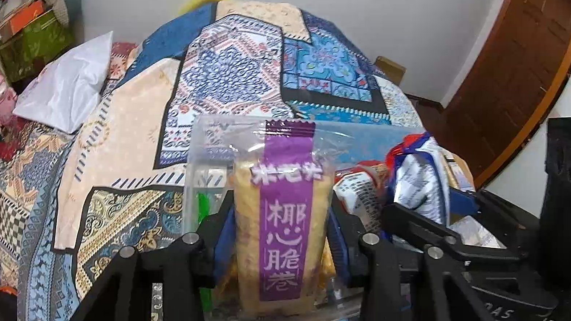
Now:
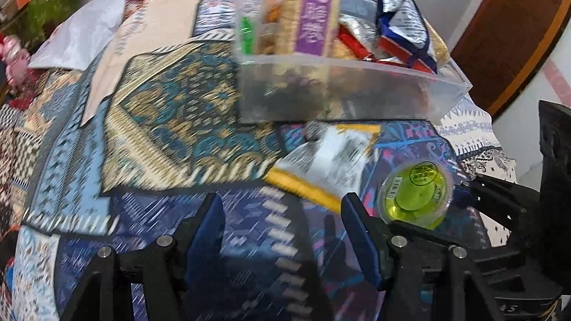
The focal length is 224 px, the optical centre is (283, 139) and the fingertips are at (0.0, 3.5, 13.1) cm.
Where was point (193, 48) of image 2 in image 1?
[154, 199]
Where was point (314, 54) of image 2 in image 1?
[286, 299]
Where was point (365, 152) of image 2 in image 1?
out of view
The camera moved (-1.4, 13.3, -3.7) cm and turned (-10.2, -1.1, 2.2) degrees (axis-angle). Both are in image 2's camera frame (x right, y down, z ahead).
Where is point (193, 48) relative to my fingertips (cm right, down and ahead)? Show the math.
In image 1: (154, 199)
Lens distortion: too large to triangulate
Depth by eye ≈ 22.8 cm
Right of the camera ≈ -10.3 cm
Down from the camera ≈ -10.5 cm
From the fingertips = (right, down, depth) - fingertips = (-10.3, -10.5, 22.8) - (0.0, 3.5, 13.1) = (-10.3, -14.0, 9.7) cm
Between the fingers? no
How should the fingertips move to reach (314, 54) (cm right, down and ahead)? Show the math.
In image 1: (286, 299)
Lens distortion: too large to triangulate
Depth by eye ≈ 15.3 cm
Right of the camera ≈ 2.2 cm
Down from the camera ≈ -6.2 cm
From the fingertips = (right, down, depth) - fingertips = (2.2, -6.2, 15.3) - (0.0, 3.5, 13.1) = (2.2, -9.7, 2.2) cm
Between the fingers? no
